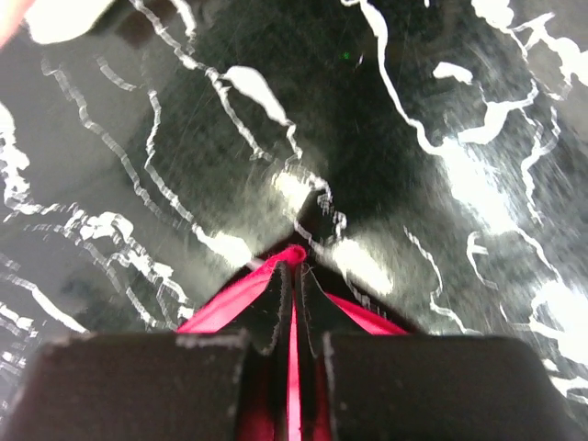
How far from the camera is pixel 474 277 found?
0.477ft

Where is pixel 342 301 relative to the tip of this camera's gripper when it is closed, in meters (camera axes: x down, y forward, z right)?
(0.016, 0.016, 0.022)

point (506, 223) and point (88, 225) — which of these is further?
point (88, 225)

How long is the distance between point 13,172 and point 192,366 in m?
0.193

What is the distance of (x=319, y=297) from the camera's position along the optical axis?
0.105m

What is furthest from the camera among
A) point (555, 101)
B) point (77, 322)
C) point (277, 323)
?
point (77, 322)

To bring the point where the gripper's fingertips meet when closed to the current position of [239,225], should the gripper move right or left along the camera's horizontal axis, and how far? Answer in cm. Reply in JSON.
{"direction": "left", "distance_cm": 2.4}

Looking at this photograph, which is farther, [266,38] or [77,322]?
[77,322]

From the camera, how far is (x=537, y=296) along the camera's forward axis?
0.144 meters

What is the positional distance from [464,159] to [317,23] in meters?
0.066

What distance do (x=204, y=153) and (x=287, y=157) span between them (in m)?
0.034

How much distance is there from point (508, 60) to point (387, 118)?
3.8 cm

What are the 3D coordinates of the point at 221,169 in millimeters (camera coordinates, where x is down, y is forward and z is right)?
(-22, 145, -30)

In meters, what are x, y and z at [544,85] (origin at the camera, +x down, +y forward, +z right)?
(-0.041, 0.106, 0.074)

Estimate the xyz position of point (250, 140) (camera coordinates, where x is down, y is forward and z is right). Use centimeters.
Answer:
(-3.2, 13.6, -1.8)

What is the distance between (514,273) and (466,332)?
0.118 ft

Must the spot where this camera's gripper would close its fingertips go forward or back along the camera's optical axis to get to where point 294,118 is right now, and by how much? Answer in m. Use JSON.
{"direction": "back", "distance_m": 0.021}

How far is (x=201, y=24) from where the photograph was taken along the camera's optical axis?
0.119 meters

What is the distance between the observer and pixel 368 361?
33 millimetres

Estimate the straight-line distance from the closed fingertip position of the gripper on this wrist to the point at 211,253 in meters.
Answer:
0.044

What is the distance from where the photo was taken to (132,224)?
172 mm

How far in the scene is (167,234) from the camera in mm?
170

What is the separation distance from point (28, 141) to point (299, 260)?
5.24 inches

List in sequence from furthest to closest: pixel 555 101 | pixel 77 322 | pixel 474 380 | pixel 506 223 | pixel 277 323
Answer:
1. pixel 77 322
2. pixel 506 223
3. pixel 555 101
4. pixel 277 323
5. pixel 474 380

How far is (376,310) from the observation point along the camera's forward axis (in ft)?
0.541

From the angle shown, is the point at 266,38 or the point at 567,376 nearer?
the point at 266,38

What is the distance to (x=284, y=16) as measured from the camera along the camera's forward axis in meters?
0.112
